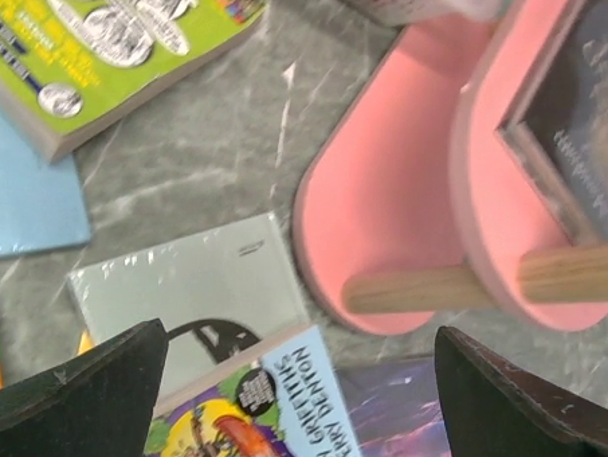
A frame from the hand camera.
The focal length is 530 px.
Operator: To look directly at the lime-green book located at [71, 34], should a person facing the camera head-on turn right or left? Return JSON.
Robot: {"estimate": "right"}
Operator: Which of left or right would make the claim 'the lime-green book located at [71, 34] isn't on the gripper's ___' the truth, judging by the camera view? Return JSON.
Robot: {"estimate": "right"}
